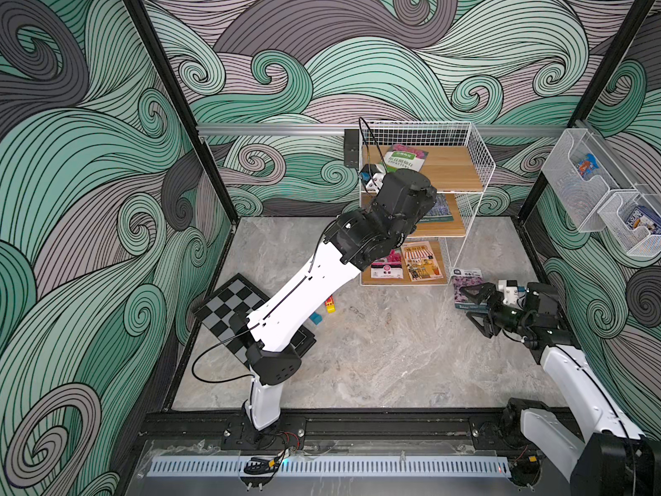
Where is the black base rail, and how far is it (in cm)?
(306, 431), 75.6 cm
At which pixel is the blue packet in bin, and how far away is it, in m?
(640, 216), 0.681 m
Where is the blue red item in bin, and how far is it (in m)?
(587, 165), 0.844 m
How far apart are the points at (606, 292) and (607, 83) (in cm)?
58.3
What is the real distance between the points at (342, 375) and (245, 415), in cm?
27.8
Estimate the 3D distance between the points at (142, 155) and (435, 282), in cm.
91.4
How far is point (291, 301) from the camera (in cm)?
44.3
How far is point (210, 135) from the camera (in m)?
1.005
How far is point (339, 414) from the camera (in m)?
0.784
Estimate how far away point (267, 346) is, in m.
0.436
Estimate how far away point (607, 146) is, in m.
0.831
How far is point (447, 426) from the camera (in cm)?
77.3
